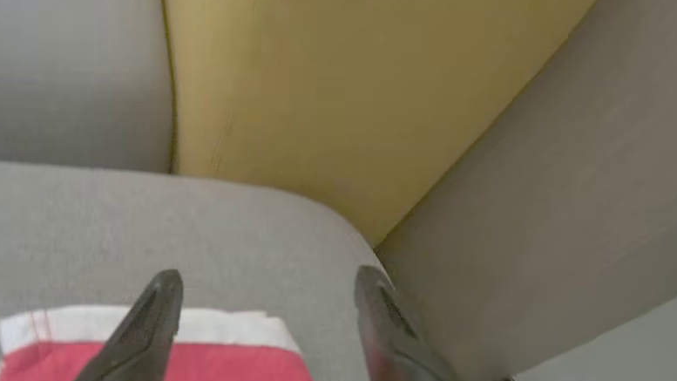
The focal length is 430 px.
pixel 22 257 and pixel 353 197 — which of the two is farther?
pixel 353 197

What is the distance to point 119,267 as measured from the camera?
0.779ft

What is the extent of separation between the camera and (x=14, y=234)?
0.725 ft

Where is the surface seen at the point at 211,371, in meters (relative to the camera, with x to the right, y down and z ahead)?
(-0.056, 0.081, 0.178)

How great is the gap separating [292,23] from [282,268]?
18.6 centimetres

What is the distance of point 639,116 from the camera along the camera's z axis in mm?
417

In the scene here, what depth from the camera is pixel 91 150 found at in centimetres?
40.2

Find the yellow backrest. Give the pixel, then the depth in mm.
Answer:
(358,30), 348 mm

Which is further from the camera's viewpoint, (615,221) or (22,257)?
(615,221)

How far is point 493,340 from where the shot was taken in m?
0.52

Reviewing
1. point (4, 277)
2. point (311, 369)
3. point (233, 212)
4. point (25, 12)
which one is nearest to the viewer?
point (4, 277)

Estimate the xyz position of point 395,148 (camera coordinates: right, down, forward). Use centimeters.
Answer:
(5.4, -4.0, 45.4)

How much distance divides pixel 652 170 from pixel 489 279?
0.19 meters

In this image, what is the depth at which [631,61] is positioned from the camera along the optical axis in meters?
0.43

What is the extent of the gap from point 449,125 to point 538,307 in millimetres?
210

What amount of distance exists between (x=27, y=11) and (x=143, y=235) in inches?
11.52

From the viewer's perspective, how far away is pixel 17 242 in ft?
0.71

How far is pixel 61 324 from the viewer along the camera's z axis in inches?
6.04
